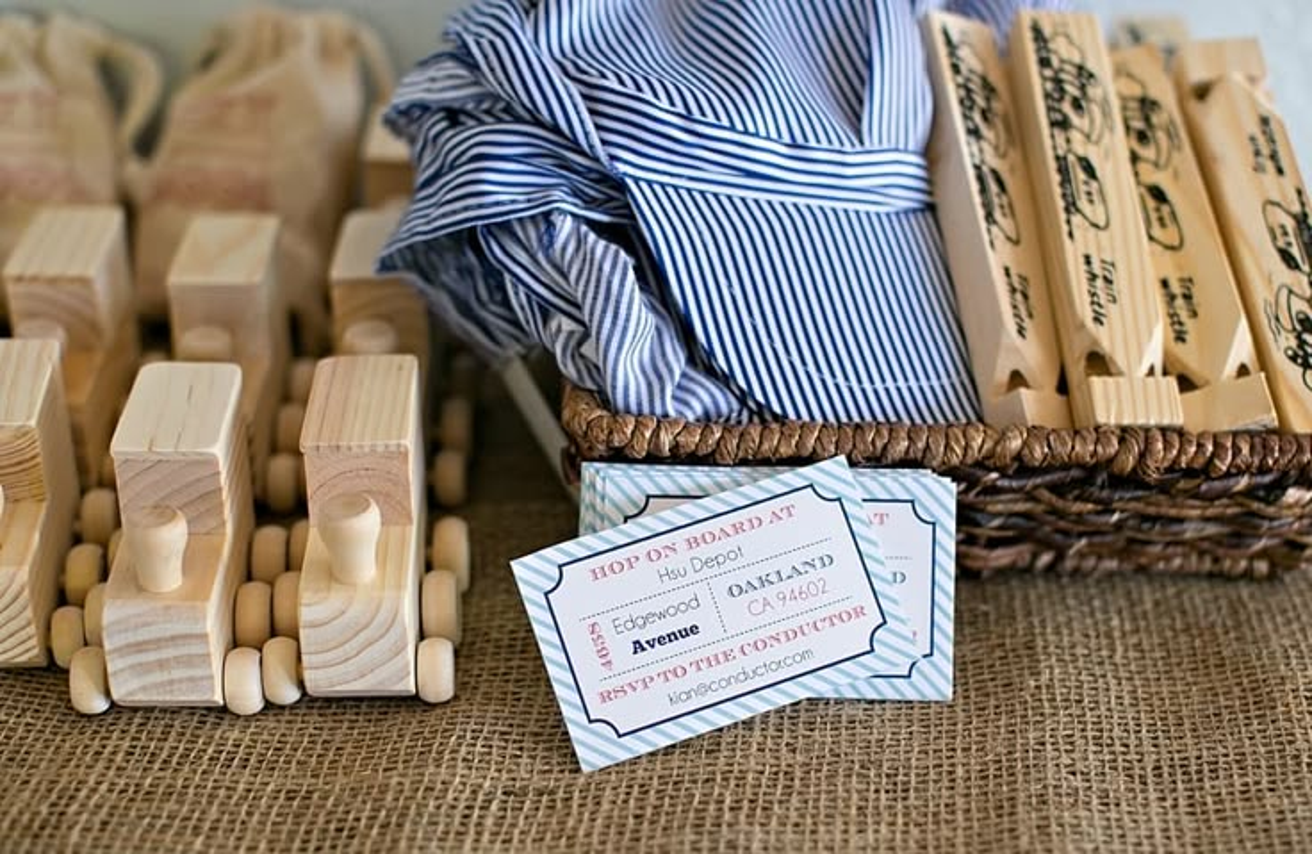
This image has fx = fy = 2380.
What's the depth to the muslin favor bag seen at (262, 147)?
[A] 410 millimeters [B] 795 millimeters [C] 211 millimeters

[B] 795 millimeters

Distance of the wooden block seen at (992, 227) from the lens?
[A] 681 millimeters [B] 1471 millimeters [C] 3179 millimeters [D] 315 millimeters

[A] 681 millimeters

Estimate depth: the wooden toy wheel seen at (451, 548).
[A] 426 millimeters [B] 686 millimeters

[B] 686 millimeters

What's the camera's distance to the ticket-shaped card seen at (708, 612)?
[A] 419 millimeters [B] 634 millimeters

[B] 634 millimeters

